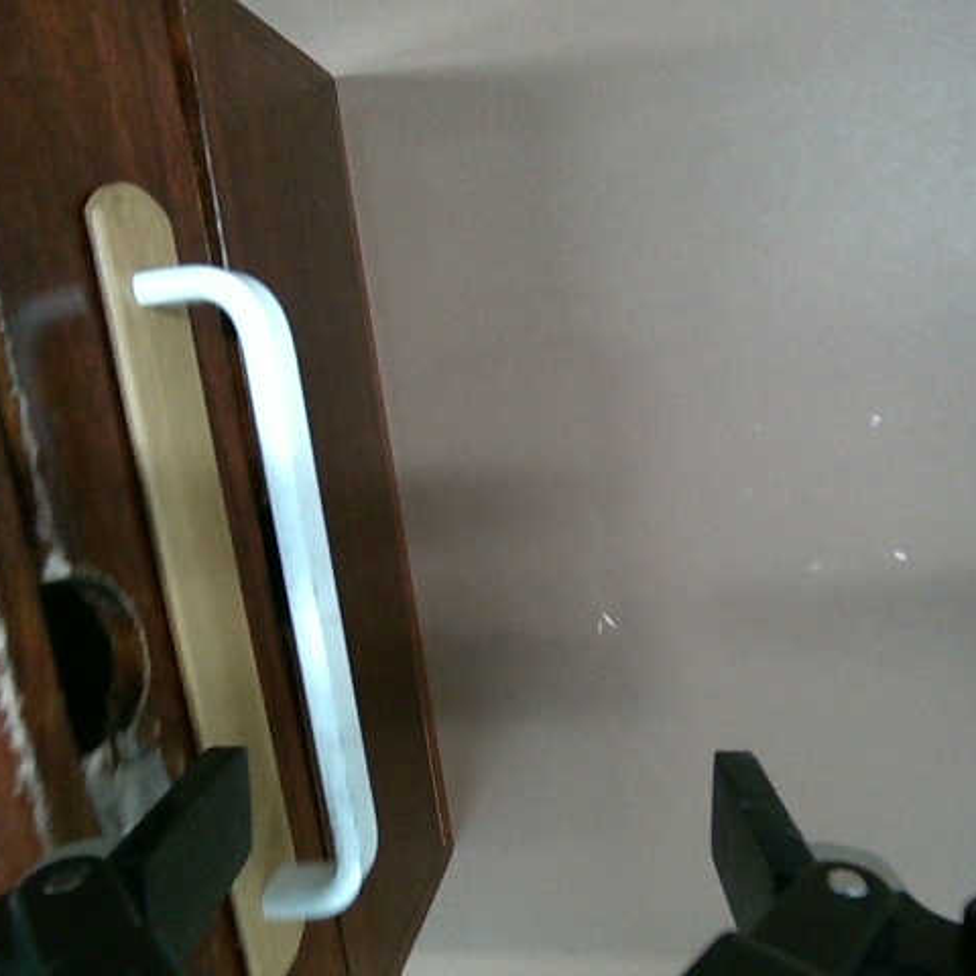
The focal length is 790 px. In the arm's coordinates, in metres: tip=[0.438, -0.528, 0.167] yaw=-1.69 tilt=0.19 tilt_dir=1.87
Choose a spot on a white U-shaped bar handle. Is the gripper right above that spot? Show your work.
White U-shaped bar handle: at (310, 893)
Going straight down, the gripper lands at: (580, 572)
Gap right in the image ≈ -0.052 m
Gap up in the image ≈ -0.045 m
Image right, in the arm's axes = (cos(yaw), sin(yaw)) = (cos(-1.69), sin(-1.69)) = (-0.119, -0.993)
Image up, in the arm's axes = (-sin(yaw), cos(yaw)) = (0.993, -0.119)
Move = gap right · image right + gap up · image up = -0.052 · (-0.119, -0.993) + (-0.045) · (0.993, -0.119) = (-0.038, 0.057) m
New position = tip + move = (0.438, -0.528) + (-0.038, 0.057) = (0.400, -0.471) m
Length of the move = √((-0.038)² + 0.057²) = 0.069 m
Lined up (within 0.02 m)? 0.069 ≥ 0.02, so no
